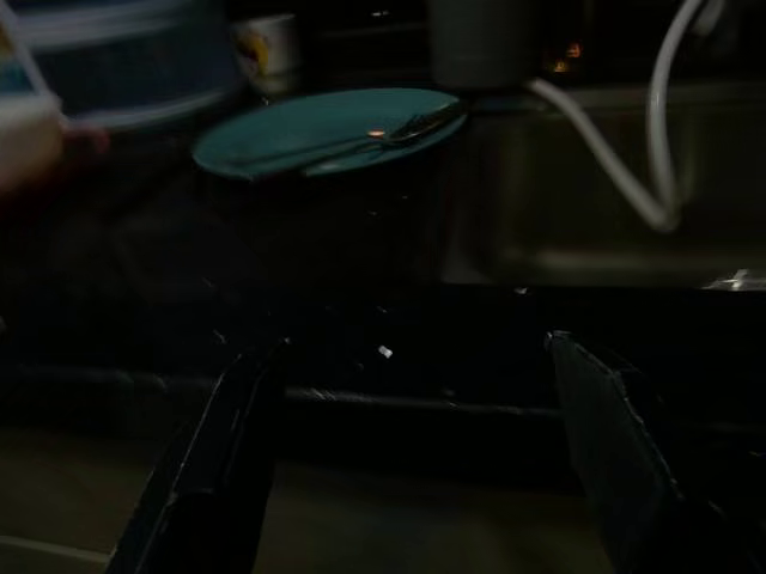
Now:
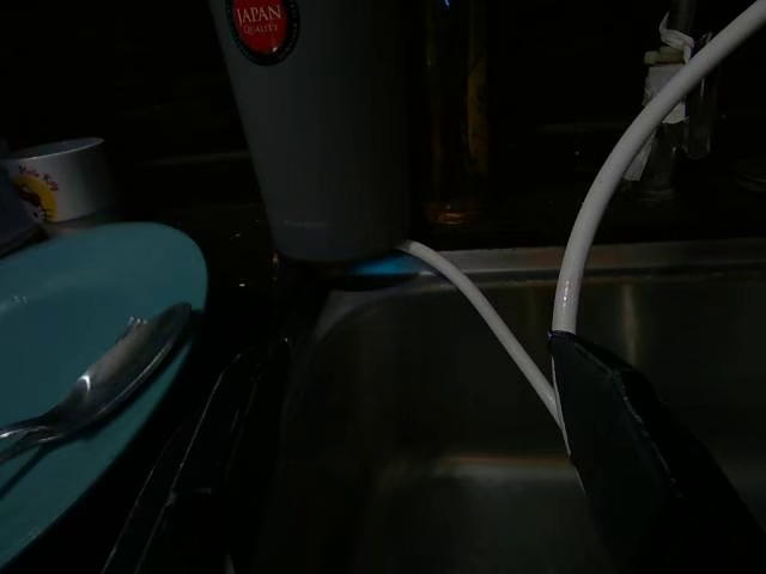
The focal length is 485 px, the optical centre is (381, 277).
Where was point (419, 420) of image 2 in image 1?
[526, 221]
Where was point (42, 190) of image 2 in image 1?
[261, 48]
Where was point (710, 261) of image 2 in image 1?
[757, 94]
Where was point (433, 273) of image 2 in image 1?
[547, 107]
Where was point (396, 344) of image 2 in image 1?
[518, 157]
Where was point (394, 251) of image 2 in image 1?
[520, 90]
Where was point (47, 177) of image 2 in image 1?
[265, 38]
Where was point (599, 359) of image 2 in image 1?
on the gripper
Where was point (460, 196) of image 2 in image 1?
[570, 52]
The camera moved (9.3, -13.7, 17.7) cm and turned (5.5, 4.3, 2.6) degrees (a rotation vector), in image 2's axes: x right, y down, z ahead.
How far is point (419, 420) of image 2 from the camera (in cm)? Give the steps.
In image 1: (526, 221)
Lens distortion: small
Without the rotation = (526, 221) rotated by (-5.5, -4.3, -2.6) degrees = (485, 263)
Shift in y = 263 - 420 = -157 px
Pixels from centre = 263 - 277 = -14 px
Depth = (focal length · move down - pixels from centre · move ahead) / shift = (485 · (-13.7) - (-14) · 17.7) / (-157) = (-6644.5 - (-247.8)) / (-157) = -6396.7 / (-157) = 40.7 cm
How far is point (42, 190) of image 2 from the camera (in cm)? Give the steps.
In image 1: (261, 48)
Lens distortion: small
Without the rotation = (261, 48) rotated by (-5.5, -4.3, -2.6) degrees = (218, 105)
Shift in x = 218 - 42 = 176 px
Pixels from centre = 218 - 381 = -163 px
Depth = (focal length · move right - pixels from centre · move ahead) / shift = (485 · 9.3 - (-163) · 17.7) / 176 = (4510.5 - (-2885.1)) / 176 = 7395.6 / 176 = 42.0 cm
